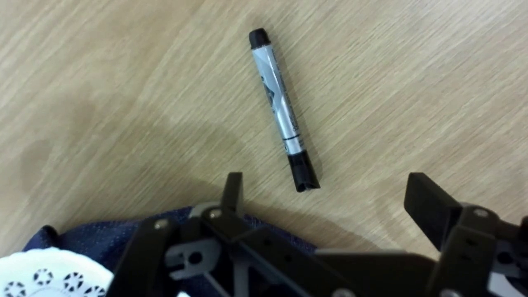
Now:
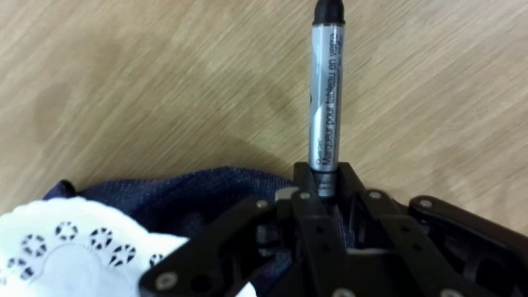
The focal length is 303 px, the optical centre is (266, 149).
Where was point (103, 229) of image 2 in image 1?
[75, 273]
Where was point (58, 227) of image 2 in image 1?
[36, 273]
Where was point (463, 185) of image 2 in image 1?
[403, 211]
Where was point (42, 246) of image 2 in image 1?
[22, 291]
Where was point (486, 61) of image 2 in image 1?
[407, 105]
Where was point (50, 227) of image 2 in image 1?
[29, 275]
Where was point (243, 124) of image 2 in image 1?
[204, 167]
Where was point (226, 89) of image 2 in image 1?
[187, 138]
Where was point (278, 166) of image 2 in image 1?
hidden
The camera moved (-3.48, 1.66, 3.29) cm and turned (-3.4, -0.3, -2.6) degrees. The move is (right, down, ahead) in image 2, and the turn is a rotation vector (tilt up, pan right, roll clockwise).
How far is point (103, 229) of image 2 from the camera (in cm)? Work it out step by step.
Match in image 1: (75, 273)
Lens distortion: small
Without the rotation = (75, 273) rotated by (3.4, 0.3, 2.6) degrees = (76, 244)
Parallax in x = 76 − 103 = -27 px
Pixels from centre = 76 − 266 = -190 px
Depth = (focal length × move right − pixels from centre × move ahead) ÷ parallax = (303 × (-3.48) − (-190) × 3.29) ÷ (-27) = (-1054.44 − (-625.1)) ÷ (-27) = -429.34 ÷ (-27) = 15.9 cm
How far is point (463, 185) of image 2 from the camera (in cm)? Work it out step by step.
Match in image 1: (403, 211)
Lens distortion: small
Without the rotation = (403, 211) rotated by (3.4, 0.3, 2.6) degrees = (401, 199)
Parallax in x = 401 − 463 = -62 px
Pixels from centre = 401 − 266 = 135 px
Depth = (focal length × move right − pixels from centre × move ahead) ÷ parallax = (303 × (-3.48) − 135 × 3.29) ÷ (-62) = (-1054.44 − 444.15) ÷ (-62) = -1498.59 ÷ (-62) = 24.2 cm
